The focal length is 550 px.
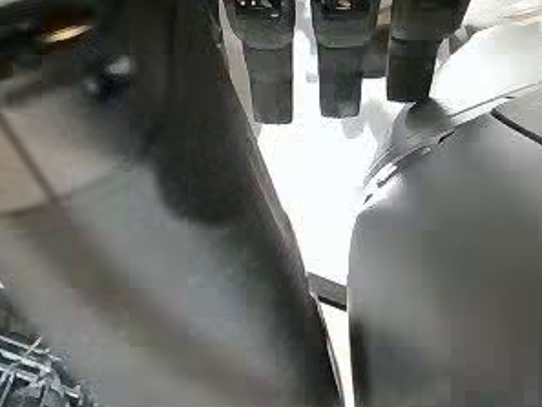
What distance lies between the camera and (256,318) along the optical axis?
0.067 metres

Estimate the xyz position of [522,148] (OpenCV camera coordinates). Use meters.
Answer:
(0.044, -0.010, 0.095)

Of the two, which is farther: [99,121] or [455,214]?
[455,214]

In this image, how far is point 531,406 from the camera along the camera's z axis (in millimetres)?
59

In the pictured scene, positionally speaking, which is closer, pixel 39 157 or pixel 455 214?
pixel 39 157

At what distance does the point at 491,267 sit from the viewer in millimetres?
74

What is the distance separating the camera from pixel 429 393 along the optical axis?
2.68 inches

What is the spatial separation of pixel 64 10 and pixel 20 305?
3.3 centimetres

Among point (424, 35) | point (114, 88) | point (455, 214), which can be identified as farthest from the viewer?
point (424, 35)

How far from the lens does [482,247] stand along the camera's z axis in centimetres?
7.8

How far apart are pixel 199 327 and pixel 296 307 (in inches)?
0.58

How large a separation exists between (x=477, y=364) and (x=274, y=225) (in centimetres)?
3.0

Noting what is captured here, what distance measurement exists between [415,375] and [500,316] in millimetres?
14

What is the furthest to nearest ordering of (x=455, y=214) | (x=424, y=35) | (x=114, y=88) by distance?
(x=424, y=35)
(x=455, y=214)
(x=114, y=88)

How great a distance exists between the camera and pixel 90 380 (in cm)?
6.9

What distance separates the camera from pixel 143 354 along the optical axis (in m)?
0.064

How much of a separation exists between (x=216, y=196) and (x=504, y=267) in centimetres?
4.1

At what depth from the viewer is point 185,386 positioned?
0.224 ft

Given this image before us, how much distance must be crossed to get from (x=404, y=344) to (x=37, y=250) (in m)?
0.048

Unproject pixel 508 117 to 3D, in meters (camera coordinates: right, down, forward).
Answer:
(0.048, -0.018, 0.110)

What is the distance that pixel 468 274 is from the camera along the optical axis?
0.247 feet

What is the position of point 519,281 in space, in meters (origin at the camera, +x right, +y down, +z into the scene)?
(0.032, 0.010, 0.070)

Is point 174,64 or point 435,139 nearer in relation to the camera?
point 174,64
